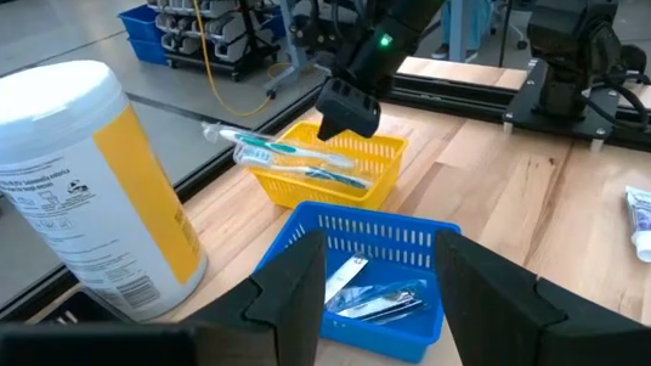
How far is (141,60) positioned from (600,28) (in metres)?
4.152

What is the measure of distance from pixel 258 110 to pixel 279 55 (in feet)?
2.921

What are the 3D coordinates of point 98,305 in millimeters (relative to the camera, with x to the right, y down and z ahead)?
(-186, 101, 332)

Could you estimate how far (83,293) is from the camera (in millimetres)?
340

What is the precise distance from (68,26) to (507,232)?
5351mm

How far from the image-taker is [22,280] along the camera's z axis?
1715mm

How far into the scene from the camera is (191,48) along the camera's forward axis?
336.9cm

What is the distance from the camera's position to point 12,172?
0.872 ft

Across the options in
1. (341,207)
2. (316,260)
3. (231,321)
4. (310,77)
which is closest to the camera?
(231,321)

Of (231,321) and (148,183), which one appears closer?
(231,321)

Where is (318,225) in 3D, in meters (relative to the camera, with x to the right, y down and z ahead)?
(-0.006, 0.042, 0.390)

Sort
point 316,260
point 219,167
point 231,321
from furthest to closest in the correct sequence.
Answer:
point 219,167 → point 316,260 → point 231,321

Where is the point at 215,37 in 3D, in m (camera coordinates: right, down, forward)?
(-0.830, -1.105, 3.016)

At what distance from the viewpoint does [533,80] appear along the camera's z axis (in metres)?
0.569

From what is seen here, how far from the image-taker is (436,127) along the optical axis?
1.832 feet

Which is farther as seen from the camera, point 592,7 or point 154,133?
point 154,133

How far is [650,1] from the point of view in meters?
3.216

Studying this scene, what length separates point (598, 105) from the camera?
490mm

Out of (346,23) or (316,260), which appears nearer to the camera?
(316,260)

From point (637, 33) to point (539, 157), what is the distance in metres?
3.252

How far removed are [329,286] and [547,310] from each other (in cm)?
30.4

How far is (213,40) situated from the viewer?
309.5 centimetres

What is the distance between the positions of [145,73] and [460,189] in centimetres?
370.6
